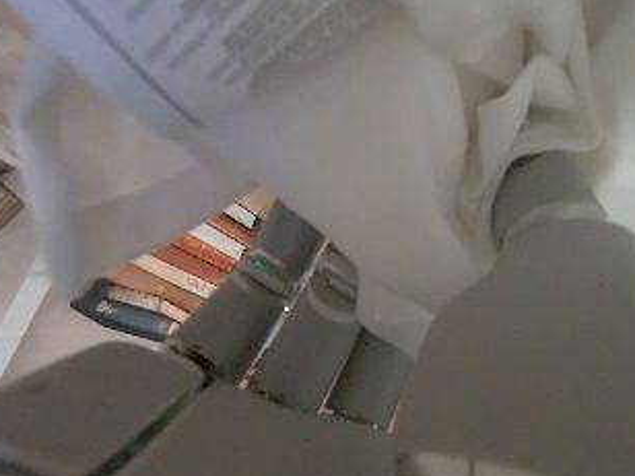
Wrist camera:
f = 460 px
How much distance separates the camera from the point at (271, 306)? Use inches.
Approximately 4.5 inches.
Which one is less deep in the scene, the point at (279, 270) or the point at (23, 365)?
That's the point at (279, 270).
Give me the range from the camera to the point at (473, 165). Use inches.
3.4 inches, roughly.
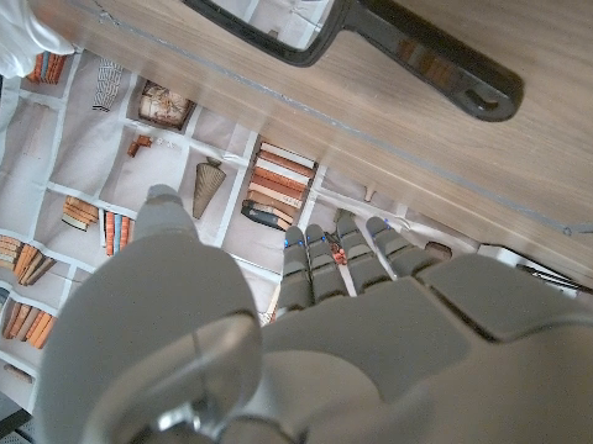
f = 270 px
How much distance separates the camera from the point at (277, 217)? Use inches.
Approximately 24.0 inches.
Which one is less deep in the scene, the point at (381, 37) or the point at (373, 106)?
That's the point at (381, 37).
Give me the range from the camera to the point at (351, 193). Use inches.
23.1 inches, roughly.
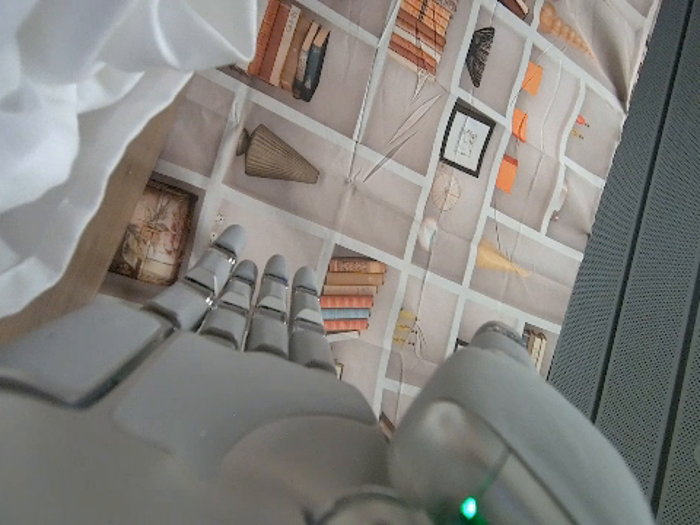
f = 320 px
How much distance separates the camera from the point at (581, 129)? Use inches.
Approximately 30.4 inches.
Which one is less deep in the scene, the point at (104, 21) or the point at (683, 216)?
That's the point at (104, 21).
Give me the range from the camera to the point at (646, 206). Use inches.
51.0 inches, roughly.
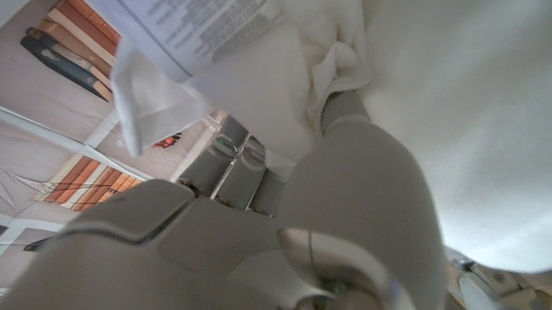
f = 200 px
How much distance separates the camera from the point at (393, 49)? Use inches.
Approximately 3.7 inches.
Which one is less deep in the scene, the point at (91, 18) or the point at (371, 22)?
That's the point at (371, 22).
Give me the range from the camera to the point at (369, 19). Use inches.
3.6 inches, roughly.
